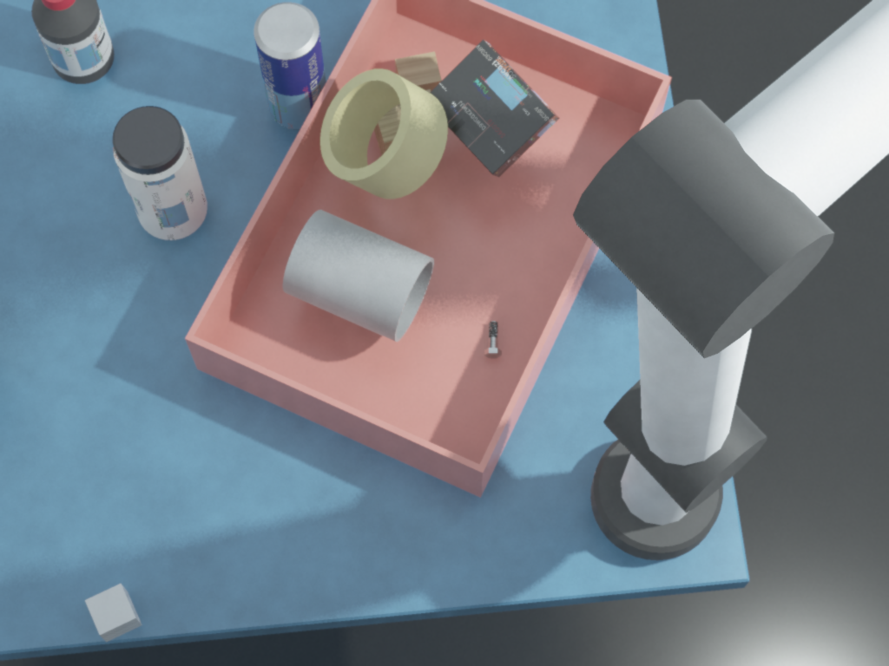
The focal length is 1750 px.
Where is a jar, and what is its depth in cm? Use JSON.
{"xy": [160, 172], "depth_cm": 137.8}
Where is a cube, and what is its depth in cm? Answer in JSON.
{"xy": [113, 612], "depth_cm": 136.1}
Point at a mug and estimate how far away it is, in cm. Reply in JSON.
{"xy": [358, 275], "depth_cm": 138.4}
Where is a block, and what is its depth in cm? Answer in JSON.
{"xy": [419, 70], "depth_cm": 153.1}
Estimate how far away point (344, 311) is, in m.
1.402
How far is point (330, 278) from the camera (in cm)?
138.9
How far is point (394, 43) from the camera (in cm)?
156.4
